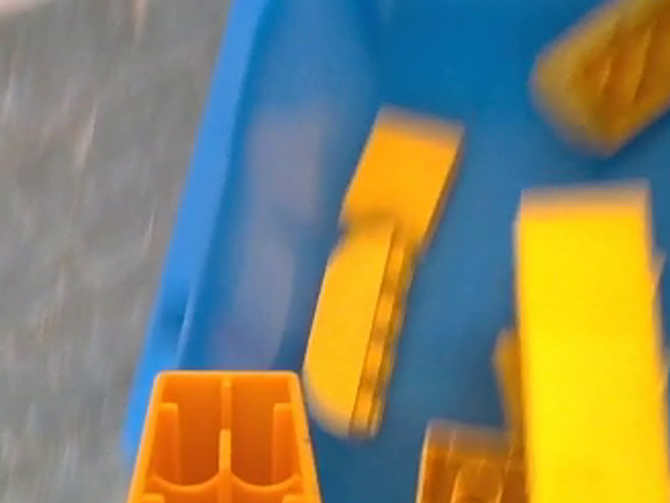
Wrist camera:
The surface at x=466, y=46 and the surface at x=272, y=407: distance? Round it.
0.26 meters.
Judging by depth only, is the surface at x=289, y=68 nearer to the viewer than the surface at x=413, y=360? (yes/no)
Yes.
Determine the distance from the surface at x=546, y=387 to the surface at x=401, y=31. Round it.
0.17 meters.
From where this photo was taken, how far away is the surface at x=540, y=76? Round it.
0.28 meters.
Which object lies further away from the lens, the surface at x=272, y=407 or the surface at x=546, y=387?
The surface at x=546, y=387.
